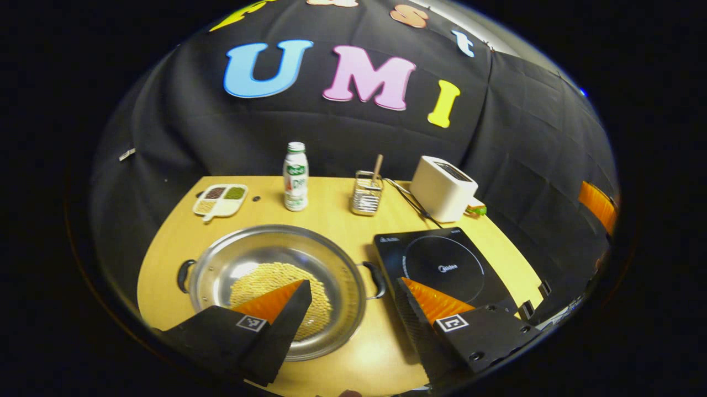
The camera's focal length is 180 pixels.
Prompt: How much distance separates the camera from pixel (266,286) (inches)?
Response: 10.5 in.

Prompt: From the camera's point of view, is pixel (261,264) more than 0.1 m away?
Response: Yes.

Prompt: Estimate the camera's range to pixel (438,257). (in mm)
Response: 316 mm.

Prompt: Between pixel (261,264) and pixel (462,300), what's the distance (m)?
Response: 0.391 m.

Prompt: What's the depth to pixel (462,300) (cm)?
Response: 22.4 cm.

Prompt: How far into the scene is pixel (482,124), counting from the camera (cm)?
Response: 74.8 cm.

